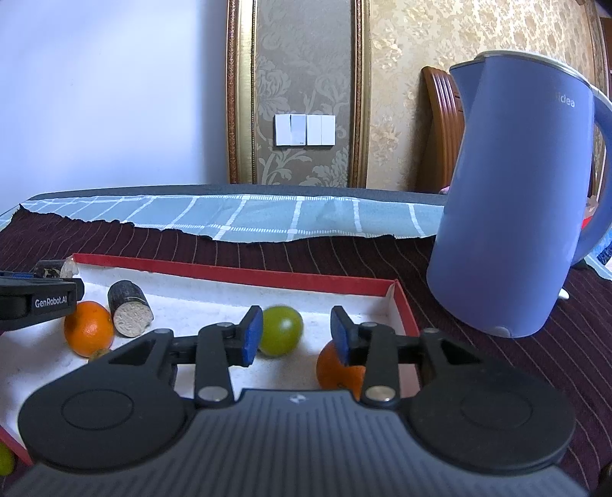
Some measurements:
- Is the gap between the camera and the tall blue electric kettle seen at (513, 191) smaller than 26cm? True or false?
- True
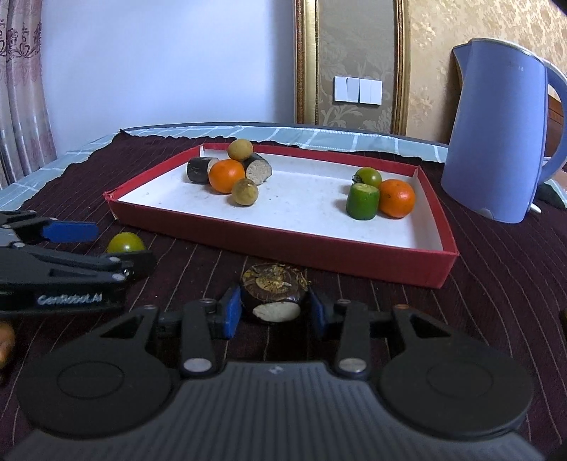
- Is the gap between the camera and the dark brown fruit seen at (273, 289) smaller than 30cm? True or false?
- True
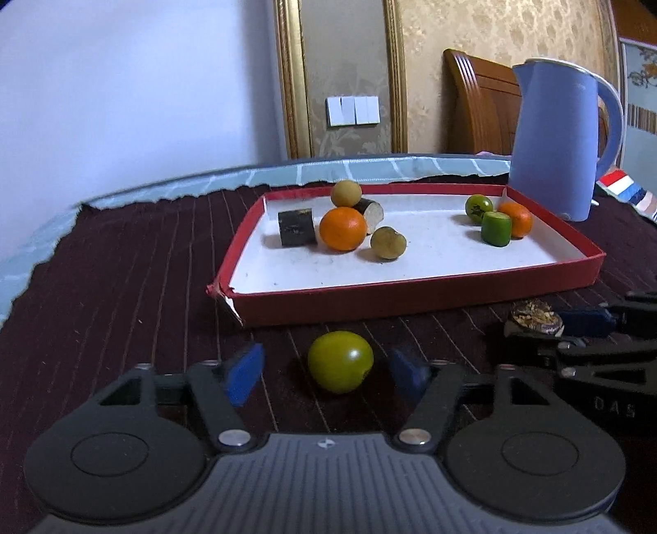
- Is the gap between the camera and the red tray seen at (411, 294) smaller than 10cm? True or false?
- False
